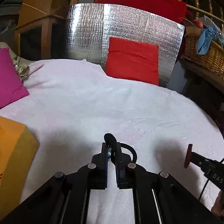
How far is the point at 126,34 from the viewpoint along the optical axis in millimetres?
704

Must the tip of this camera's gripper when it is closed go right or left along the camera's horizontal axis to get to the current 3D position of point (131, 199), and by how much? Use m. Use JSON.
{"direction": "right", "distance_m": 0.038}

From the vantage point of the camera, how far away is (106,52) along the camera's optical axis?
0.819 metres

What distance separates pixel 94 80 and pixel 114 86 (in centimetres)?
10.0

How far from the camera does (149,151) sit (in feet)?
0.714

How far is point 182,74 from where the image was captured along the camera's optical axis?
862mm

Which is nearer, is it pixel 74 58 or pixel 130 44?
pixel 130 44

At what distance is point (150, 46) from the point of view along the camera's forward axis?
2.358 feet

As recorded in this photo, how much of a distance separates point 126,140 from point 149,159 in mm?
67

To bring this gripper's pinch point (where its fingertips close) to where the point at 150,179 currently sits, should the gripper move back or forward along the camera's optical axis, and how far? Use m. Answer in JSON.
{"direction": "back", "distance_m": 0.063}

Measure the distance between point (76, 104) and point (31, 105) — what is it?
16.5 cm

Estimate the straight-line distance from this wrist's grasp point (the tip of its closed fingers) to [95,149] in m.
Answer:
0.091

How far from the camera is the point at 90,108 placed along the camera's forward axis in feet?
1.036

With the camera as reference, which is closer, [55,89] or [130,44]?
[55,89]

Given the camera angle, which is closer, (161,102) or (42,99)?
(42,99)

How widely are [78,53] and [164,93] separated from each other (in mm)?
796

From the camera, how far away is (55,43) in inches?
26.78

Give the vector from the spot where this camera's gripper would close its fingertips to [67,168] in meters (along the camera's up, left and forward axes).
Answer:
(-0.061, 0.077, 0.035)

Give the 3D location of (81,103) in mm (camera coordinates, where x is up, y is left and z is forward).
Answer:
(29, 98, 333)

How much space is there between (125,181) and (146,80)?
0.727m

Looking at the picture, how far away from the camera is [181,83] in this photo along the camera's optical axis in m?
0.927

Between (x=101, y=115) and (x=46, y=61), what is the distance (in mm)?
512

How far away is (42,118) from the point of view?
24.9 cm

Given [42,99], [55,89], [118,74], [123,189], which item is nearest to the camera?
[123,189]

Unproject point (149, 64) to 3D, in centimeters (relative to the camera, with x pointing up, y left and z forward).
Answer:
(35.4, -27.6, 70.2)

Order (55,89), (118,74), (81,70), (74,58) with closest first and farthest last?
1. (55,89)
2. (81,70)
3. (118,74)
4. (74,58)

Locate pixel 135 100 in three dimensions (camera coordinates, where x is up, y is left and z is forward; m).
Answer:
(0.042, -0.090, 0.392)
